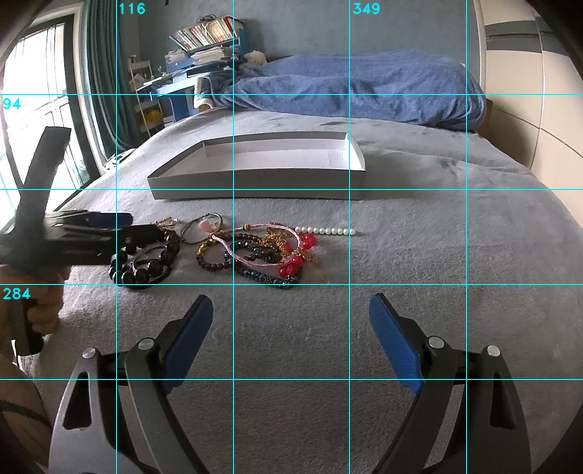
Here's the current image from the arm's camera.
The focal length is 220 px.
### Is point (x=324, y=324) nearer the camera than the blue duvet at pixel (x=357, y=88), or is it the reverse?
Of the two, point (x=324, y=324) and the blue duvet at pixel (x=357, y=88), the one nearest the camera is point (x=324, y=324).

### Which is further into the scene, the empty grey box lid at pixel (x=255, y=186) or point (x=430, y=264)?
Out of the empty grey box lid at pixel (x=255, y=186) and point (x=430, y=264), the one further from the camera is the empty grey box lid at pixel (x=255, y=186).

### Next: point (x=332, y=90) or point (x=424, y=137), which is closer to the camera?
Between point (x=332, y=90) and point (x=424, y=137), the one that comes first in depth is point (x=424, y=137).

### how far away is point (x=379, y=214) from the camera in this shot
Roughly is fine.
From the viewpoint of this photo, point (x=379, y=214) is 9 in away.

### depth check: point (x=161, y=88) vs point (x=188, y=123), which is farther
Between point (x=188, y=123) and point (x=161, y=88), the one that lies farther from the camera is point (x=161, y=88).

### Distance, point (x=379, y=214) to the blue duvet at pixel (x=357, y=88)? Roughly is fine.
The real-world distance between point (x=379, y=214) and the blue duvet at pixel (x=357, y=88) is approximately 33 in.

